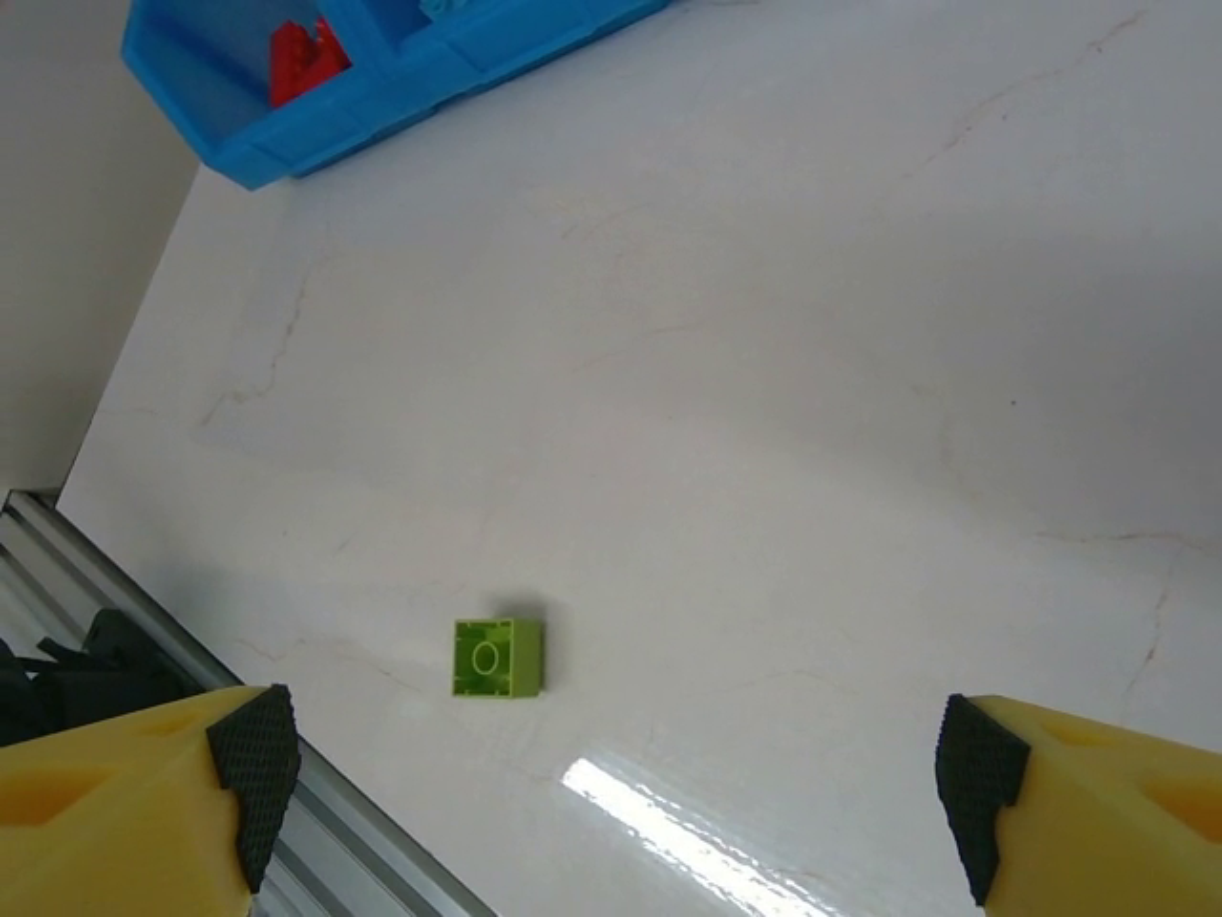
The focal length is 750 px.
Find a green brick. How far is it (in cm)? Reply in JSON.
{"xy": [499, 654], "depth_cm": 30.7}
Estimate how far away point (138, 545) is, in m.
0.502
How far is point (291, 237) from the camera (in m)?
0.493
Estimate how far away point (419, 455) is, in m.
0.384
